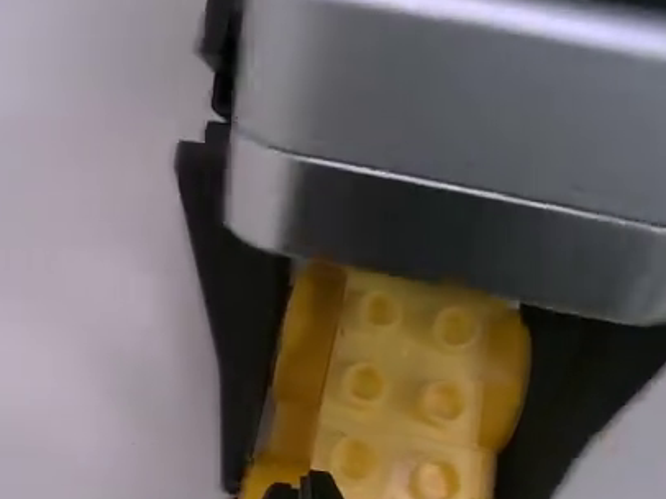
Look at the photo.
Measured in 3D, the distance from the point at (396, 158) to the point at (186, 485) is 113mm.
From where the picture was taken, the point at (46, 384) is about 162mm away.
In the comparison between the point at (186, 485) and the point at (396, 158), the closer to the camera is the point at (396, 158).
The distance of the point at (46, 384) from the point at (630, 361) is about 137mm.
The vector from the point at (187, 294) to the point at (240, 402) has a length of 53mm.
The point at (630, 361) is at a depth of 120mm.
